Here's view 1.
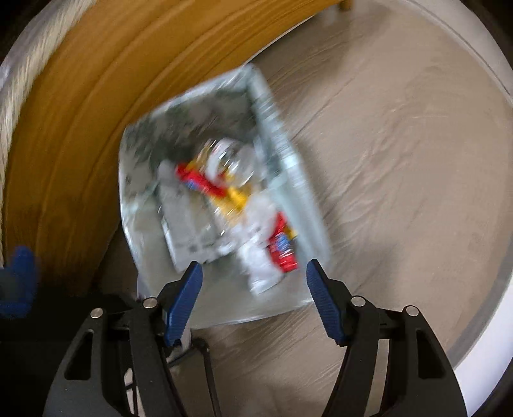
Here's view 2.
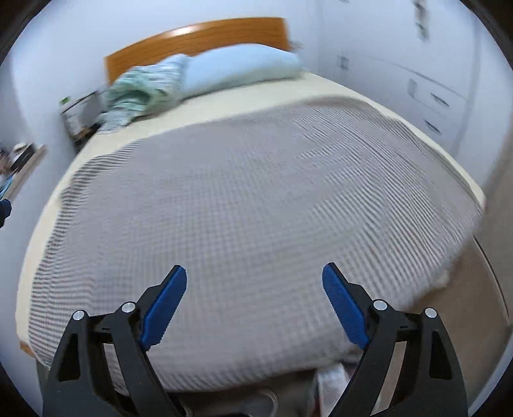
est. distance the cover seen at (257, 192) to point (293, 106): 21.3 inches.
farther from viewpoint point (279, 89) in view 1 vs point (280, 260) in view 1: Point (279, 89) in view 1.
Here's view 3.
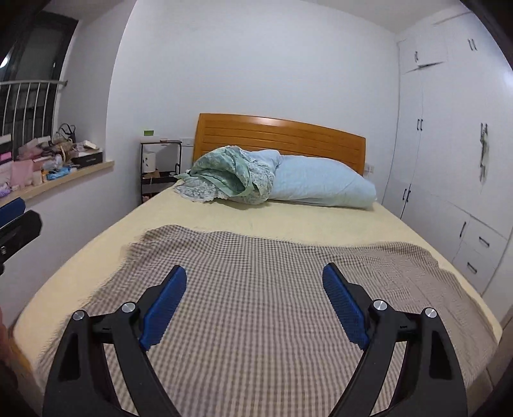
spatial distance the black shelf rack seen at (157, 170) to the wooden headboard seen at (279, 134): 47.6 inches.
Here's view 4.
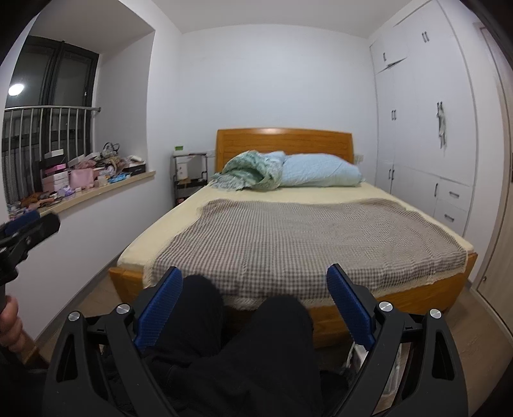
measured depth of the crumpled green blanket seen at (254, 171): 62.1 inches.
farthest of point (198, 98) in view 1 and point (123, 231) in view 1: Point (123, 231) in view 1.
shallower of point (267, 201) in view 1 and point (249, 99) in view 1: Point (249, 99) in view 1.
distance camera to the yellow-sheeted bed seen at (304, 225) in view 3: 38.4 inches.
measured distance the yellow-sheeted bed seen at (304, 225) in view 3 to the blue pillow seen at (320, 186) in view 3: 15.6 inches.
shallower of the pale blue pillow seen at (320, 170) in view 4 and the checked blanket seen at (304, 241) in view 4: The checked blanket.
